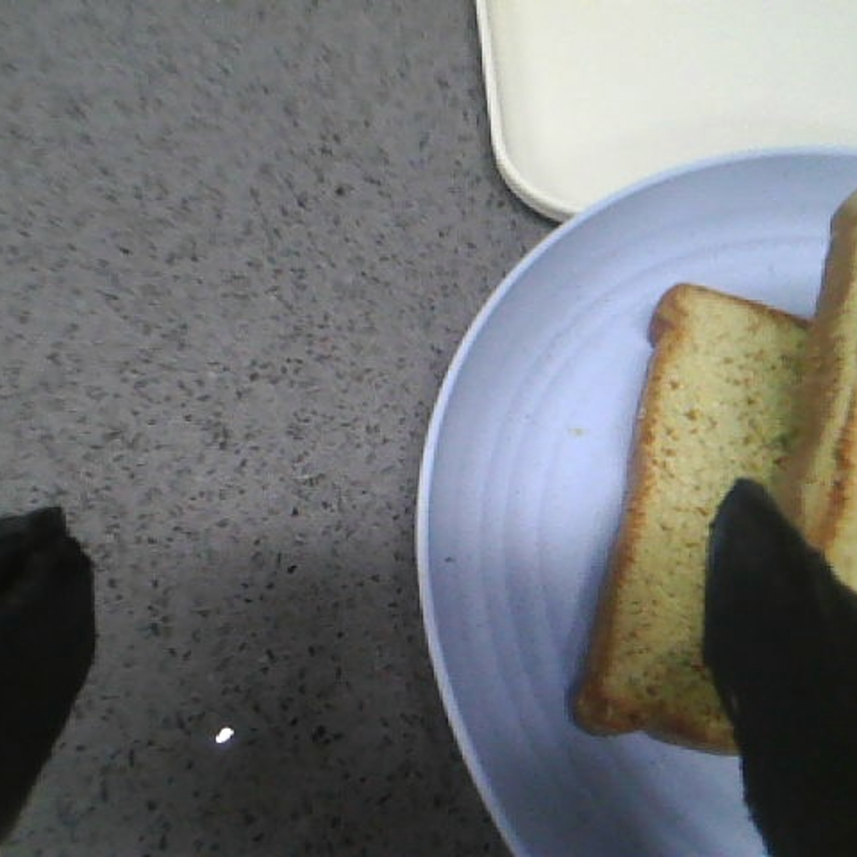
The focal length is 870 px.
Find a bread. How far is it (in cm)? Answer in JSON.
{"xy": [718, 400], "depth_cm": 21.6}
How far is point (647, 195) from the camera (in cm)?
23.9
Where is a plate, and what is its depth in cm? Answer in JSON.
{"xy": [529, 436], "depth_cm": 22.9}
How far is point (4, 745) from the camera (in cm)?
8.0
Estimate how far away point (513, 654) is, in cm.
20.1
